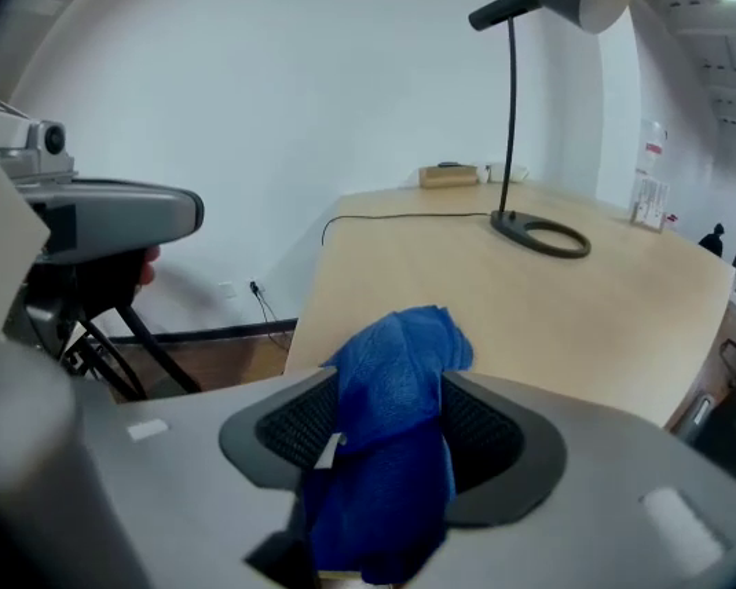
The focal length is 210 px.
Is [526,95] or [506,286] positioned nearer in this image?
[506,286]

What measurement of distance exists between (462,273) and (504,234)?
167mm

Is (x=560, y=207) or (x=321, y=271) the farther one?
(x=560, y=207)

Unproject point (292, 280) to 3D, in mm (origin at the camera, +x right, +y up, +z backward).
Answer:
(-417, 74, -1123)

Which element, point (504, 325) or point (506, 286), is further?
point (506, 286)

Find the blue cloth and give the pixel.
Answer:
(391,387)

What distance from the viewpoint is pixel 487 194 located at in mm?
598

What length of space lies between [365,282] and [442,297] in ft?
0.350

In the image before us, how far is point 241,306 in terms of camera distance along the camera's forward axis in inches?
47.50

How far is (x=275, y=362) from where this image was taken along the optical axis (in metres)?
1.162

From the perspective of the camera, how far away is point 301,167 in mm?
809

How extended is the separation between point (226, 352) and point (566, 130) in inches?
97.56

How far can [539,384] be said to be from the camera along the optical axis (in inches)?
4.86

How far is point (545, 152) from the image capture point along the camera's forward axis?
2.427 feet

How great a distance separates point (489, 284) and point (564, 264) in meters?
0.141

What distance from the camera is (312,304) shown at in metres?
0.263

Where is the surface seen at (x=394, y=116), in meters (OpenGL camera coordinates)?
(0.095, 0.756, -0.692)

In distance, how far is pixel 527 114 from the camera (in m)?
0.638
